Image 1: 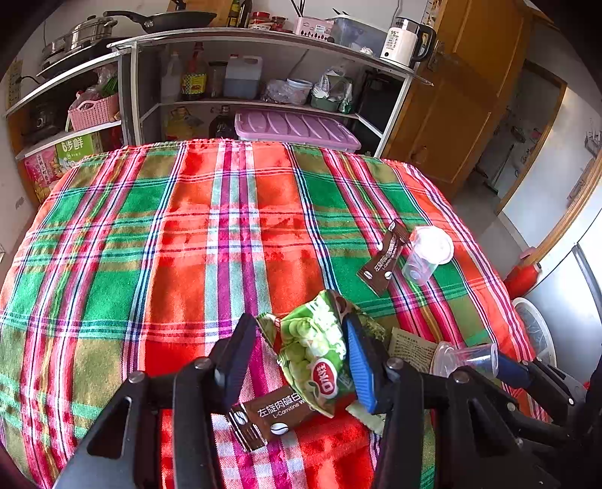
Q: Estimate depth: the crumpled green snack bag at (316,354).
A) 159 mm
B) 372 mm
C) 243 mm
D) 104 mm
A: D)
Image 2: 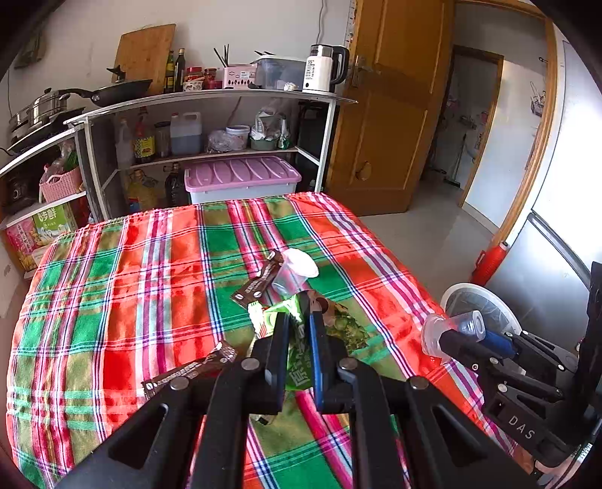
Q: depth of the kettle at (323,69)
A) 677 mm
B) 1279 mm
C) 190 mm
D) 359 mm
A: A)
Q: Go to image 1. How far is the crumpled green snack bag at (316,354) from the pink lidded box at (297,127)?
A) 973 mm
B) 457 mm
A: A)
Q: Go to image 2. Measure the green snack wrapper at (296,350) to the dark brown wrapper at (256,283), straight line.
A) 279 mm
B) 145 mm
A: B)
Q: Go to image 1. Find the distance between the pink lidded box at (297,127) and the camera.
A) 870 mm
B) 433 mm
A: A)
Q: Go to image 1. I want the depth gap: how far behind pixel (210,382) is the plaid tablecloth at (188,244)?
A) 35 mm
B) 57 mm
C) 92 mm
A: C)
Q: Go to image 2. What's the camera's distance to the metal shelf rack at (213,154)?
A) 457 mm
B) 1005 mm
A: B)
